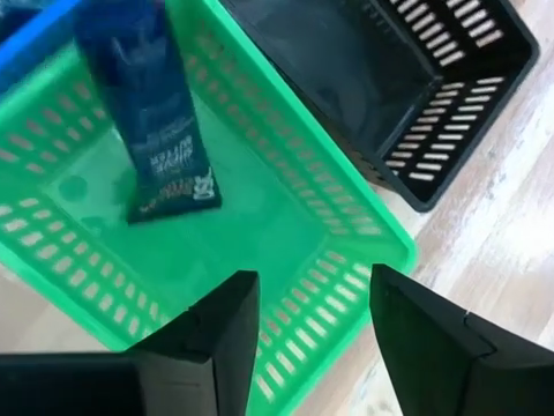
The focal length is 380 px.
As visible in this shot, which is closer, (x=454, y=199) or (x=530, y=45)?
(x=530, y=45)

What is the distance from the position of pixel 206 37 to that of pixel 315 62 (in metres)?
0.084

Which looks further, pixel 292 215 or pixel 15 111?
pixel 292 215

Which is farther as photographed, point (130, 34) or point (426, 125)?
point (426, 125)

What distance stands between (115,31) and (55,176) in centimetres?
8.3

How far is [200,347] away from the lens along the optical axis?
6.0cm

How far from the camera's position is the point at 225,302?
78 mm

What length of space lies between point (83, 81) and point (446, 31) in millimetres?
192

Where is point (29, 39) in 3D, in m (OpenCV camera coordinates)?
(-0.080, -0.054, 0.121)

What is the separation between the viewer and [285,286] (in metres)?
0.215

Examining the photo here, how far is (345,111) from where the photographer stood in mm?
223

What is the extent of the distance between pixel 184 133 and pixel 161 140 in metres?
0.010

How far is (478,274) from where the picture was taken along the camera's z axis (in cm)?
26.9

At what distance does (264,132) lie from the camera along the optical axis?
0.586ft

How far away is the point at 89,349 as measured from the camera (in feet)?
0.605

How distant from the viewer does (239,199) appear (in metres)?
0.205

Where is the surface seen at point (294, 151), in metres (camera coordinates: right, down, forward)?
(0.008, -0.026, 0.174)

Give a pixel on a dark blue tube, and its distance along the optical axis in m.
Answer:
(152, 127), 0.144 m
